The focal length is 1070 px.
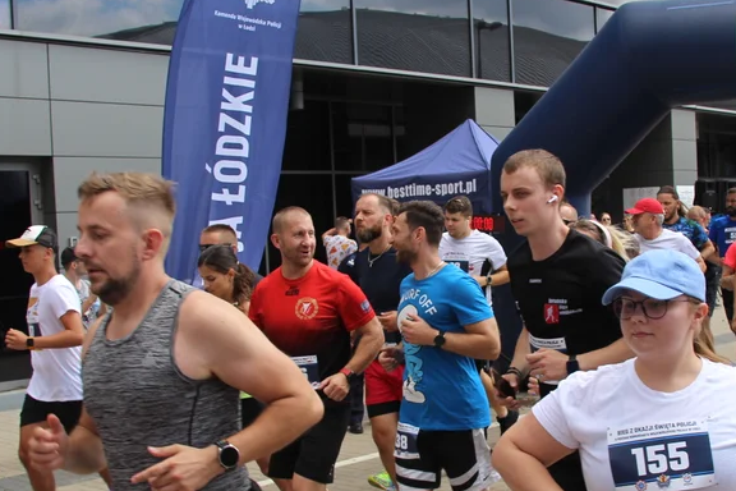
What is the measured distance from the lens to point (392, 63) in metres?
16.6

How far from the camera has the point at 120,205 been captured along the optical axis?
3.01m

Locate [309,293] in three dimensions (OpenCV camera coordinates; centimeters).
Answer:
(-31, 26, 591)

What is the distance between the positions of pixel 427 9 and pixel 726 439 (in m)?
15.3

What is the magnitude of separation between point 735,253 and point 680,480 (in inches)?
278

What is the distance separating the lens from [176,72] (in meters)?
8.11

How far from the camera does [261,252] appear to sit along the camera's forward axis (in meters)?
8.25

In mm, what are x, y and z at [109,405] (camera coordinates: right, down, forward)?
(-700, 438, 2972)

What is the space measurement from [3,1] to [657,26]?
8.59 m

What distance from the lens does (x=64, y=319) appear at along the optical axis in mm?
6843

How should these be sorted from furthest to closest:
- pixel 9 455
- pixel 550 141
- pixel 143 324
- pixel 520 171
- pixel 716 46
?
pixel 9 455 → pixel 550 141 → pixel 716 46 → pixel 520 171 → pixel 143 324

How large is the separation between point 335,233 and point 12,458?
5.80 m

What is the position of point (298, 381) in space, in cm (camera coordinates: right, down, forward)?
(-19, 38, 297)

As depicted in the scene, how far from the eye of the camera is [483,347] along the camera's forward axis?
16.5 ft

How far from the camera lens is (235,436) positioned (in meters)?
2.92

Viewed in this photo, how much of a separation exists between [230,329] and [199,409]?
0.24m

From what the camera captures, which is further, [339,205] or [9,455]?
[339,205]

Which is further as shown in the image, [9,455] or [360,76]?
[360,76]

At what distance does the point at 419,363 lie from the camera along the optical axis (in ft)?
17.1

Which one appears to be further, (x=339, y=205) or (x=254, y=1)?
(x=339, y=205)

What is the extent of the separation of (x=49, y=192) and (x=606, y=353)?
10.2 m

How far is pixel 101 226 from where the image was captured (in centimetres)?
299

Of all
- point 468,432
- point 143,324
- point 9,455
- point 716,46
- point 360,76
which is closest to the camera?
point 143,324
